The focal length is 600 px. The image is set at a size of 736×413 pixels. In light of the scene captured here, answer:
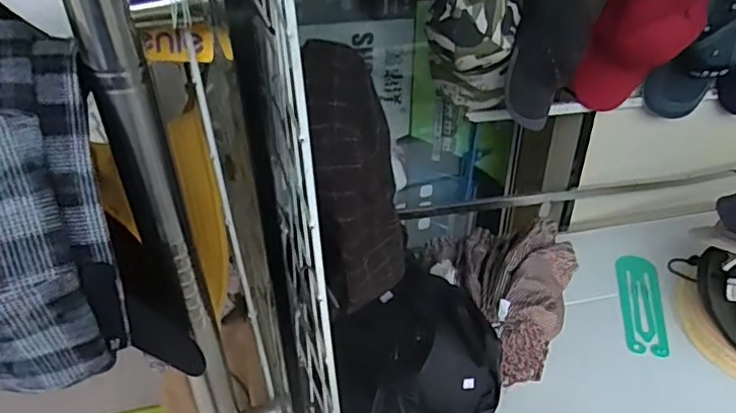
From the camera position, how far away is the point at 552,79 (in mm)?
920

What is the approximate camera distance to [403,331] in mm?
810

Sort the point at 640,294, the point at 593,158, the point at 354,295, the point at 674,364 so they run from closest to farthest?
the point at 354,295 < the point at 674,364 < the point at 640,294 < the point at 593,158

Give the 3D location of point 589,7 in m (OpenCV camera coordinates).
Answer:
(0.346, -0.305, 0.940)

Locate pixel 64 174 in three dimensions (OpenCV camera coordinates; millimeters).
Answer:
(-164, -16, 344)

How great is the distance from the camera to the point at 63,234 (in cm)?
33.7

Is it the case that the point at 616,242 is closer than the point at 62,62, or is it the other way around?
the point at 62,62

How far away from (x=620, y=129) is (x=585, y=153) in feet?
0.27

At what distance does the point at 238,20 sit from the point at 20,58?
0.14 m

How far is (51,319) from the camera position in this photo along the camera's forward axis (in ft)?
1.12

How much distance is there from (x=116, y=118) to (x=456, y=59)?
60.0 centimetres

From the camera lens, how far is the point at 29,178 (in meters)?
0.33

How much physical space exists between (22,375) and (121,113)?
0.17 m

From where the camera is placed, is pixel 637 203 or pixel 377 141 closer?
pixel 377 141

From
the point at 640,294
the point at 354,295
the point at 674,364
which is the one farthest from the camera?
the point at 640,294

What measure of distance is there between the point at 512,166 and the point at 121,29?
1.07 meters

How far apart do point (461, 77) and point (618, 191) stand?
20.22 inches

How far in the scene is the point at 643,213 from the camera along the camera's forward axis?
127.8cm

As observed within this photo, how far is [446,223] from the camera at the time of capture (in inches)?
61.61

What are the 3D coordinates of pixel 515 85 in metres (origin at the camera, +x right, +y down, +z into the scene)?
(0.228, -0.182, 0.923)

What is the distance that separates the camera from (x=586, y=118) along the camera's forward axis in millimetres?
1152

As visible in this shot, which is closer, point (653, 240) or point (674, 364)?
point (674, 364)

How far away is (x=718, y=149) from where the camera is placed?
125.2 centimetres
